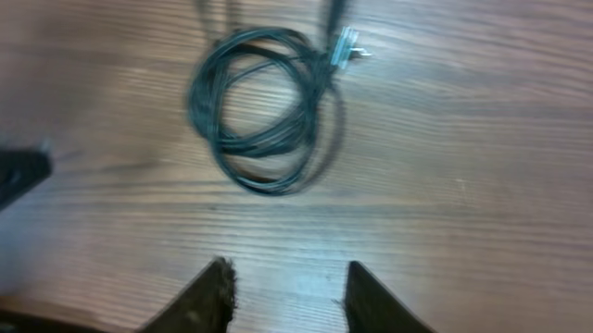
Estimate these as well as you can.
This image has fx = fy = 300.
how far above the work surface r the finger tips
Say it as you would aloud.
seven inches

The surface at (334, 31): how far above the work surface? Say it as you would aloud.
zero inches

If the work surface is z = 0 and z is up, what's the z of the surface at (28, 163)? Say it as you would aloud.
five inches

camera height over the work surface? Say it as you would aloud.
ten inches

